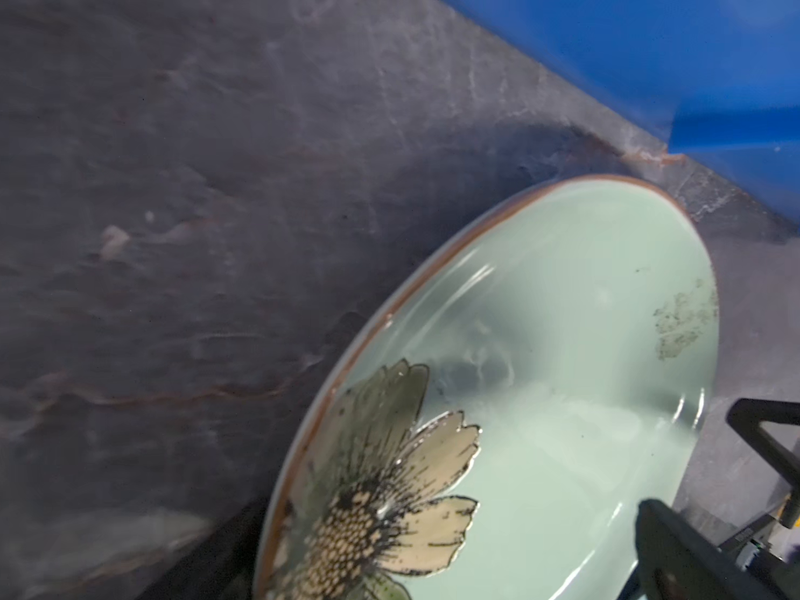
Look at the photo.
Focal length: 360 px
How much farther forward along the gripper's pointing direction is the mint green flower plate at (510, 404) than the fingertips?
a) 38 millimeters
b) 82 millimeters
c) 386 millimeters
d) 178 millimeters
a) 38 millimeters
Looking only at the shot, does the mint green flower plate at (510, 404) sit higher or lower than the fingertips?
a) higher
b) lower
a) higher
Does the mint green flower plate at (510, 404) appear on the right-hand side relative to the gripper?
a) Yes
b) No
a) Yes
